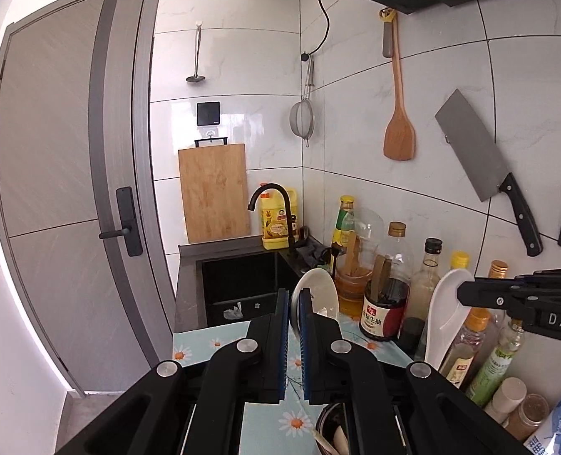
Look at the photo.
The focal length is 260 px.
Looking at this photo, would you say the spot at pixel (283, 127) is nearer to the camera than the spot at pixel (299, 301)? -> No
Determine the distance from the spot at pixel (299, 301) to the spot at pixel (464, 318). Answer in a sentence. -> My estimate is 0.137 m.
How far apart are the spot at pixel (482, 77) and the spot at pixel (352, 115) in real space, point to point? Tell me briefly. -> About 0.412 m apart.
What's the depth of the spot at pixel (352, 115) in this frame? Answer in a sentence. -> It's 0.649 m away.
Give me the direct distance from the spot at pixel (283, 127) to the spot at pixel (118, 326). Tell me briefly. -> About 1.177 m apart.
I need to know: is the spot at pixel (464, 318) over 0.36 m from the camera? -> No
